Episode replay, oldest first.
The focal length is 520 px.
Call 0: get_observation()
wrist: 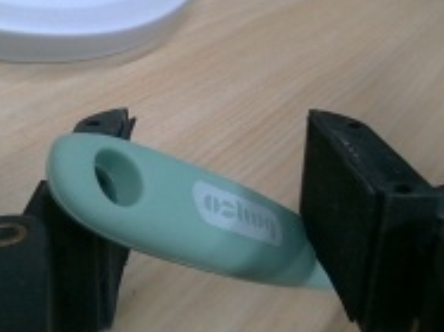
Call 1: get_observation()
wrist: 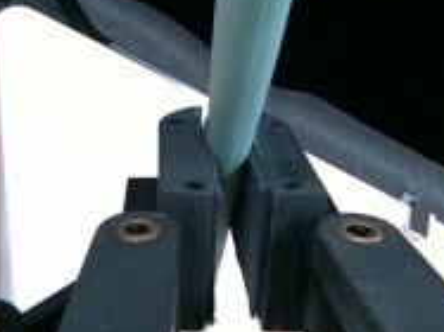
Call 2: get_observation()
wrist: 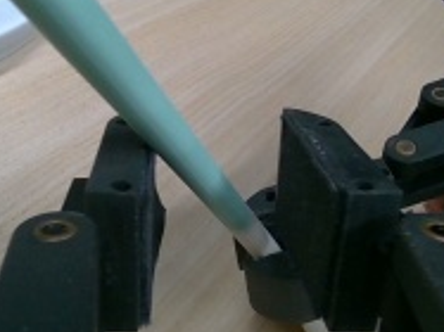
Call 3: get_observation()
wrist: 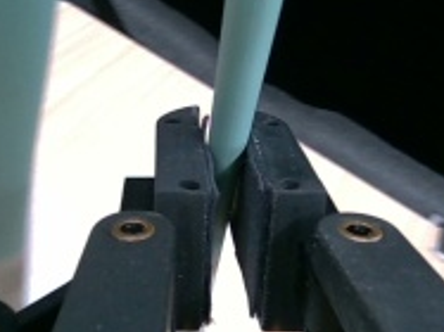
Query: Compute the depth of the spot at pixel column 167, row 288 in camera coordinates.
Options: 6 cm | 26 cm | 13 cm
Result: 6 cm
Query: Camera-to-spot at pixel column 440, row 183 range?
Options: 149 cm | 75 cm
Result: 149 cm
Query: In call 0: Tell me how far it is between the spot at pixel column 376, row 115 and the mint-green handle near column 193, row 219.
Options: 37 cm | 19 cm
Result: 19 cm
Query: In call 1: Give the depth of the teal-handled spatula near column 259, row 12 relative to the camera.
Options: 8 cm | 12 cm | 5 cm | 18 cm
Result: 8 cm
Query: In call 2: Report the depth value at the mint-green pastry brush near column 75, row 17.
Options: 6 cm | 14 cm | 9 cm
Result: 6 cm
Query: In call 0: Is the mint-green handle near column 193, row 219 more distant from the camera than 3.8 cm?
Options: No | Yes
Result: Yes
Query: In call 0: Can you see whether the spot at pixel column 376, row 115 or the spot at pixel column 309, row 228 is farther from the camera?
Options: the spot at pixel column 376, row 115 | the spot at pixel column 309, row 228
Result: the spot at pixel column 376, row 115
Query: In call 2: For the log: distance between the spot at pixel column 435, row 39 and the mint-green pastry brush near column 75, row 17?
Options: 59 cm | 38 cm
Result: 38 cm
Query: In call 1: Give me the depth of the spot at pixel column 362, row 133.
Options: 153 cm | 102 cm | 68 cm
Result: 153 cm
